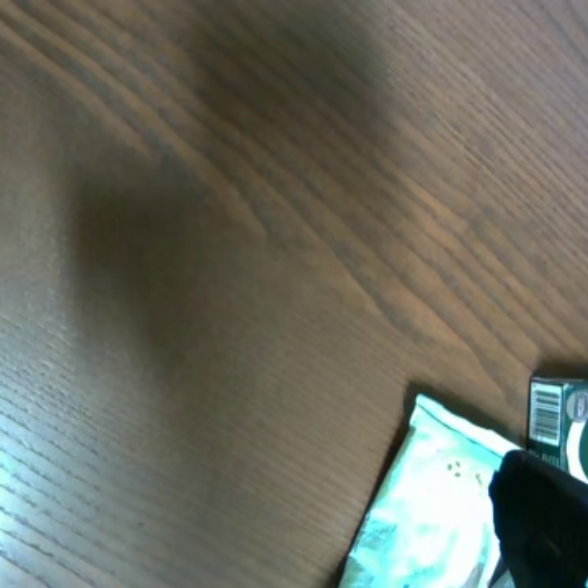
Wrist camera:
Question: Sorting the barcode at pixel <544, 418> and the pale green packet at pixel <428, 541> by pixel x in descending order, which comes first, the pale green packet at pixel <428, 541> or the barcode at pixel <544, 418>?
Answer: the barcode

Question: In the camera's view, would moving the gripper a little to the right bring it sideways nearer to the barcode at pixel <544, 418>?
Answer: yes

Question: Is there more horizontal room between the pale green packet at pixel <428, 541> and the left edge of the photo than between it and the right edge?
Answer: yes

